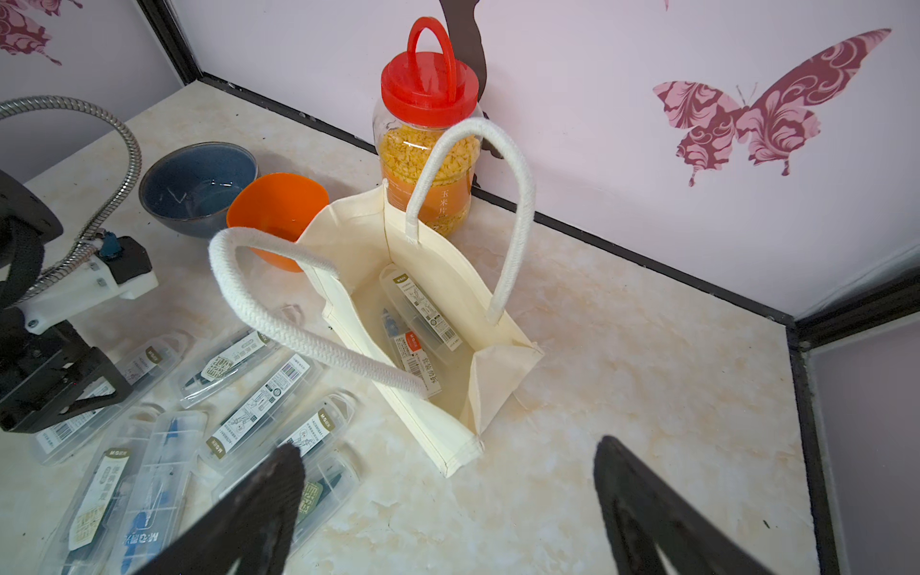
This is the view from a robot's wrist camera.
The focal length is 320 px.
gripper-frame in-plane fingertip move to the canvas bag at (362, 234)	9.9 centimetres to the left, then 3.3 centimetres down
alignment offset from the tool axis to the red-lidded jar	2.4 centimetres to the left, then 10.3 centimetres up
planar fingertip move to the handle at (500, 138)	3.0 centimetres to the right, then 7.0 centimetres up
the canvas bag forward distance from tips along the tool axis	27.8 centimetres
